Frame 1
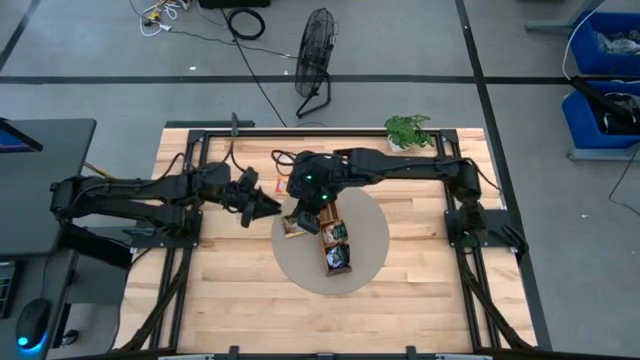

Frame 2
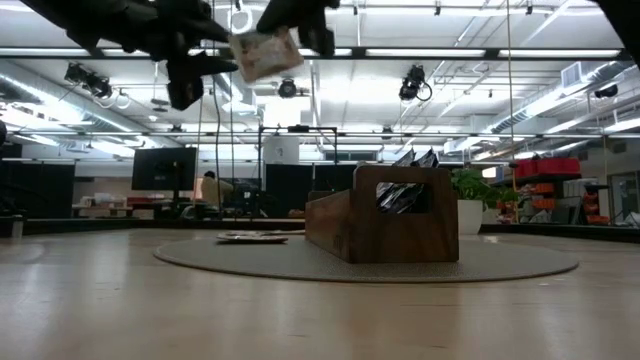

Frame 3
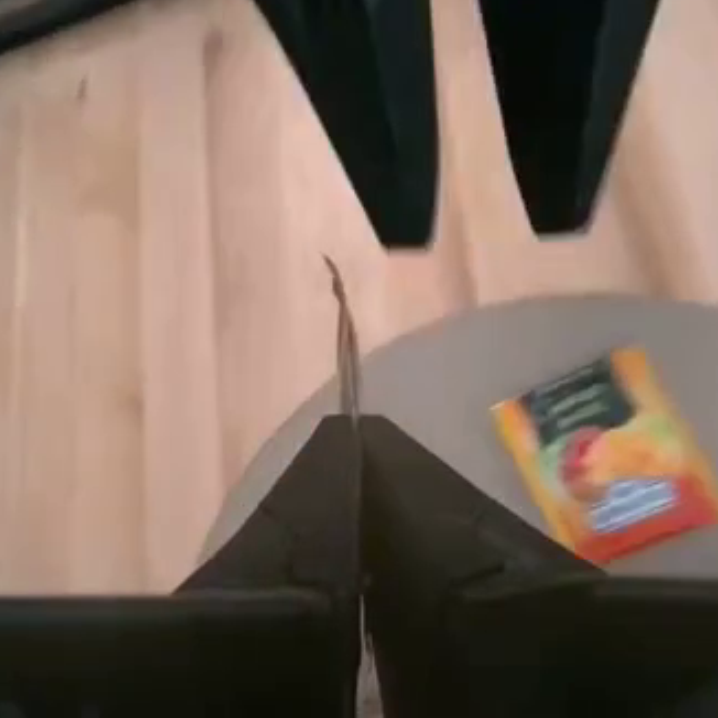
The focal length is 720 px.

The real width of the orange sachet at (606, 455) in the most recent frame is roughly sixty-eight millimetres.
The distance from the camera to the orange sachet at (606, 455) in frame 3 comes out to two hundred ninety-six millimetres.
